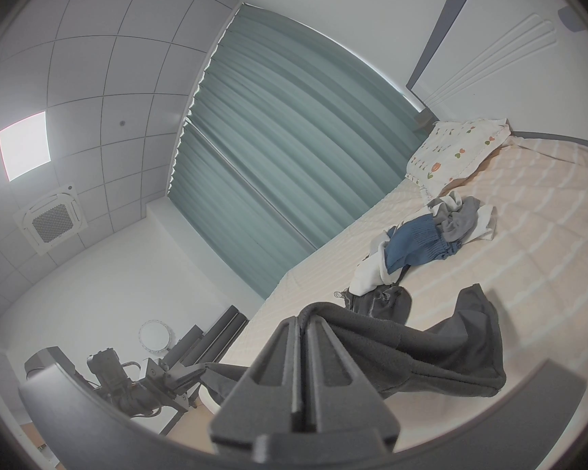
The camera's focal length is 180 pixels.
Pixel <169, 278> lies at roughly 2.61 m from the camera.
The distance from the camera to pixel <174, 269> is 2.73 m.
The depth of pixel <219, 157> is 2.05 m.
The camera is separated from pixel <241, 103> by 1.60 m.
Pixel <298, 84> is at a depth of 1.31 m.
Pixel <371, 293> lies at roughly 0.47 m from the camera.
